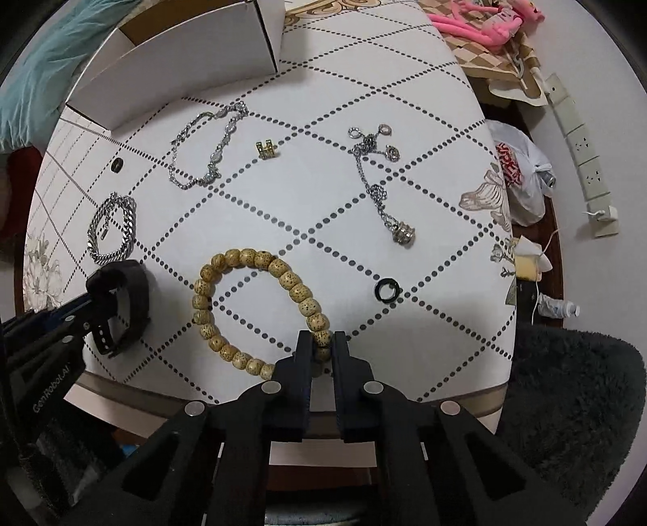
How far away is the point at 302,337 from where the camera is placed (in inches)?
4.57

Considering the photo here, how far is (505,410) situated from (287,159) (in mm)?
225

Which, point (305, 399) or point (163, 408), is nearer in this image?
point (305, 399)

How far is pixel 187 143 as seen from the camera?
5.47 inches

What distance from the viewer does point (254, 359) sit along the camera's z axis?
0.13 m

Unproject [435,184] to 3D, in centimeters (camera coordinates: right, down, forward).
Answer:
(6.5, -5.2, 12.6)

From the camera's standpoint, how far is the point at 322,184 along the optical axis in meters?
0.13

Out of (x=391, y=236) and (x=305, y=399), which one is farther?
(x=391, y=236)

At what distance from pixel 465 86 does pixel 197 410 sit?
0.813ft

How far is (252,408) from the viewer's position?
6.6 centimetres

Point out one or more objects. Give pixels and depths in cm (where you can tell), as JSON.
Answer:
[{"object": "tan wooden bead bracelet", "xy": [250, 307]}, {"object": "pink toy", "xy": [477, 16]}, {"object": "gold charm", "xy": [266, 150], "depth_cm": 13.0}, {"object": "wall power strip", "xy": [582, 145]}, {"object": "charm chain", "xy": [378, 194]}, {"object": "plastic bag", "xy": [521, 170], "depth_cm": 36.4}]

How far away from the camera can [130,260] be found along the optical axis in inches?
5.13

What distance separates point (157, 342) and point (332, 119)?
18.2cm

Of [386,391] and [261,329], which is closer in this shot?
[386,391]

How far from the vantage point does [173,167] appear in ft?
0.46

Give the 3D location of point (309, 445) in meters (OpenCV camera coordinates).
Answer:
(-0.008, 0.102, 0.125)

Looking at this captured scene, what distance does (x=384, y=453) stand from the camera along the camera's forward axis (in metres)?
0.05

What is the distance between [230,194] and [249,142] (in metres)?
0.04
